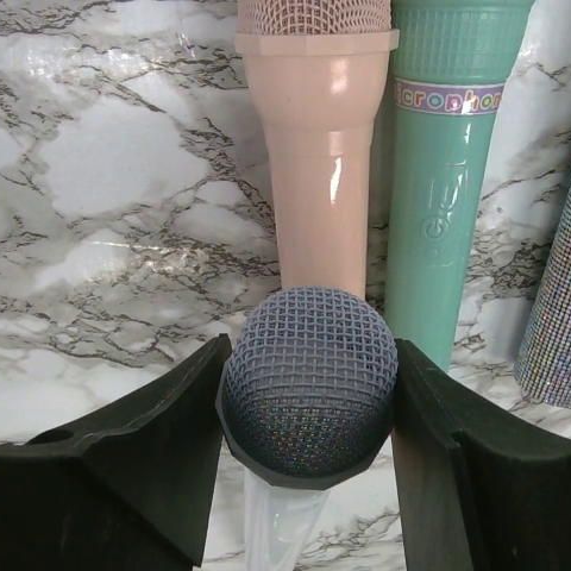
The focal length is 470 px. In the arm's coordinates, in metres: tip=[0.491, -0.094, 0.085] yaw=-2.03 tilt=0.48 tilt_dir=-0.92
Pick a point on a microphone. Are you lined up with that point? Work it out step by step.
Microphone: pixel (307, 369)
Spot straight below the gripper: (313, 349)
Error right in the picture ~ -0.007 m
Error up in the picture ~ 0.014 m, after correcting for the viewing angle (in raw pixels, the point is below the landing spot)
Picture right, in the arm's axes = (cos(yaw), sin(yaw)) = (cos(-2.03), sin(-2.03)) = (-0.443, -0.896)
Picture up, in the arm's axes = (-sin(yaw), cos(yaw)) = (0.896, -0.443)
Move = error right * picture right + error up * picture up = -0.007 * (-0.443, -0.896) + 0.014 * (0.896, -0.443) = (0.016, 0.000) m
Target = tip + move = (0.491, -0.094) + (0.016, 0.000) = (0.507, -0.094) m
Distance to move = sqrt(0.016**2 + 0.000**2) = 0.016 m
Lined up (within 0.02 m)? 0.016 < 0.02, so yes
